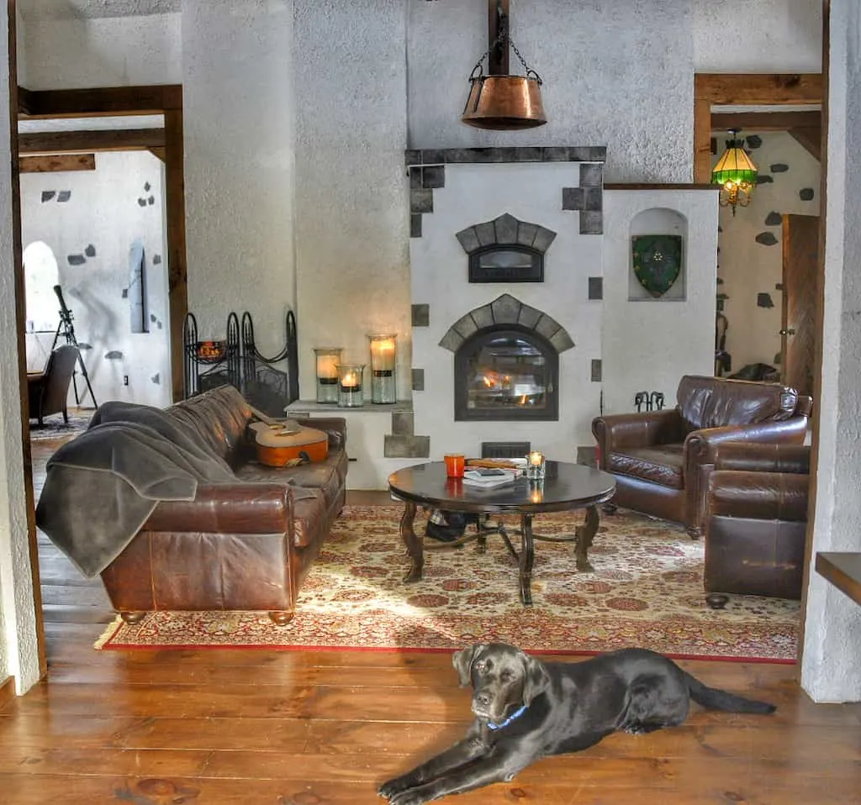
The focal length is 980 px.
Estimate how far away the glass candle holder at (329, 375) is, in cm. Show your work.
Opposite edges: (327, 347), (327, 404)
Physical span ≈ 39.0 cm
Span in the image = 404 − 347 = 57 px
Depth = focal length × physical span / span in the image = 980 × 39.0 / 57 = 670.5 cm
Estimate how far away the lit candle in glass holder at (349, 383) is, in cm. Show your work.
Opposite edges: (351, 365), (350, 407)
Physical span ≈ 28.5 cm
Span in the image = √((351 − 350)² + (407 − 365)²) = 42 px
Depth = focal length × physical span / span in the image = 980 × 28.5 / 42 = 665.0 cm
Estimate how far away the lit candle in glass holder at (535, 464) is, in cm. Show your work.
Opposite edges: (536, 451), (535, 480)
Physical span ≈ 13.1 cm
Span in the image = √((536 − 535)² + (480 − 451)²) = 29 px
Depth = focal length × physical span / span in the image = 980 × 13.1 / 29 = 442.7 cm
